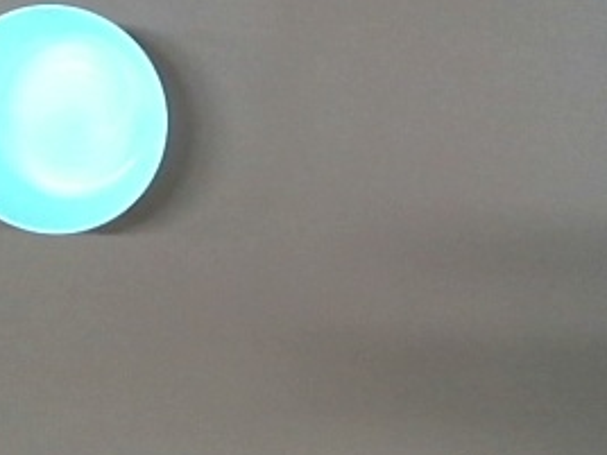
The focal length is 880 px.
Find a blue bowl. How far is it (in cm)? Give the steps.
Position in the image: (53, 102)
Edges: (53, 5), (53, 232)
Span in pixels = 232 − 5 = 227 px
Physical span ≈ 12.1 cm
Distance from the camera = focal length × physical span / span in pixels = 880 × 12.1 / 227 = 46.9 cm
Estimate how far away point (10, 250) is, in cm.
50.7
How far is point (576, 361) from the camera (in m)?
0.506
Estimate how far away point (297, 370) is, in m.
0.509
